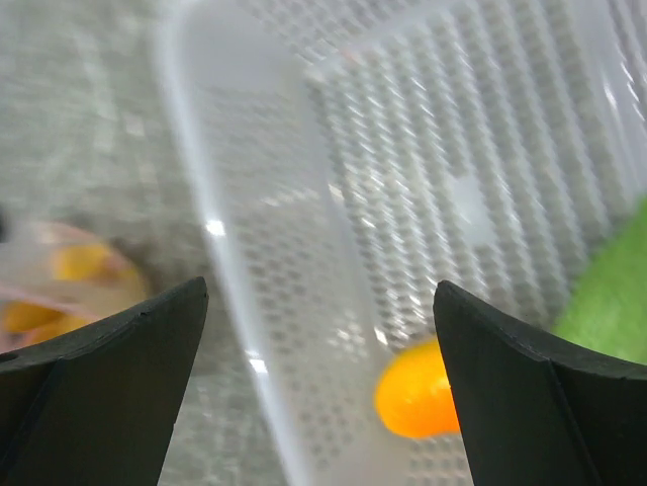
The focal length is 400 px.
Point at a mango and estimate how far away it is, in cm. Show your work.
Position in the image: (414, 391)
Opposite edges: (403, 352), (422, 438)
Size in the image = sqrt((422 - 403)^2 + (438 - 352)^2) = 88 px
Physical size ≈ 5.6 cm
Depth = focal length * physical size / size in the image = 400 * 5.6 / 88 = 25.5 cm
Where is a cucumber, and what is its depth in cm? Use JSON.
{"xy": [607, 293], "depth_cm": 20.8}
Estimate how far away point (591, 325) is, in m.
0.211
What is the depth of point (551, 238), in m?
0.250
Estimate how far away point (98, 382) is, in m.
0.083
